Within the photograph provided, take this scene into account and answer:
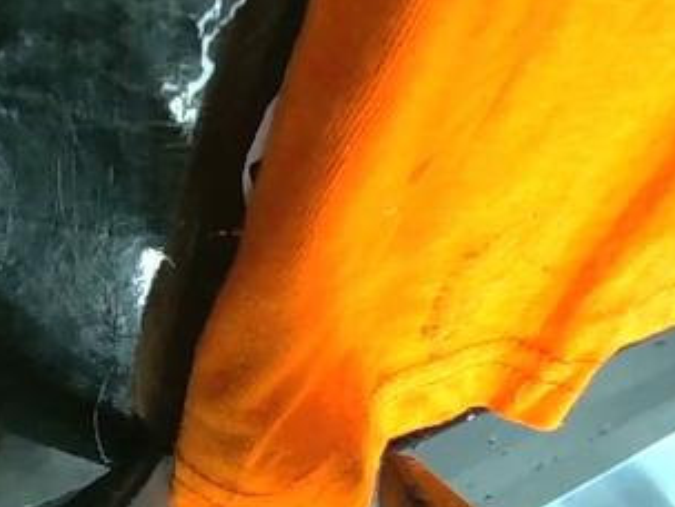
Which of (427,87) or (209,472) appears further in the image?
(209,472)

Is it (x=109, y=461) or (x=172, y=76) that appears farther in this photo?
(x=109, y=461)

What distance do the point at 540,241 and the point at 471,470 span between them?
0.392 feet

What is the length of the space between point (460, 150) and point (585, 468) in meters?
0.263

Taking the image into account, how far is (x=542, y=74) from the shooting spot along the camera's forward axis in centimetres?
12.4

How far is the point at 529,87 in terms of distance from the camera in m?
0.125

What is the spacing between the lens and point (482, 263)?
0.154m

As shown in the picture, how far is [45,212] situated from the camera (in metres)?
0.093

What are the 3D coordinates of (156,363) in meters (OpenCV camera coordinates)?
(-0.027, 0.016, 0.126)

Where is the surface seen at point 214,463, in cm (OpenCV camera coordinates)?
(-1.9, 3.3, 13.3)

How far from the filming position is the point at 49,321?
0.348 feet

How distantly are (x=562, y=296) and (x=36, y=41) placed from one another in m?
0.129

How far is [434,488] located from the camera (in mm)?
123

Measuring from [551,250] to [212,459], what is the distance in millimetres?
75

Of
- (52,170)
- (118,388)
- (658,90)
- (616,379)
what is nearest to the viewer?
(52,170)

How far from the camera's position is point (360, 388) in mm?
149

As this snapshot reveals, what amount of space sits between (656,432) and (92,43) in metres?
0.351

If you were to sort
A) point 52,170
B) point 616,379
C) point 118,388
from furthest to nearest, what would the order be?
1. point 616,379
2. point 118,388
3. point 52,170

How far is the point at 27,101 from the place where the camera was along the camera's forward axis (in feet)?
0.271

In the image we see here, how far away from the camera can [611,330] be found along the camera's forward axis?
19.2cm

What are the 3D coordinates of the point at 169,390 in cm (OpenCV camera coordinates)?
(-2.6, 2.2, 13.4)

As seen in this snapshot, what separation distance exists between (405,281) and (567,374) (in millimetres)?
68

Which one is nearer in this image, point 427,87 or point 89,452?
point 427,87
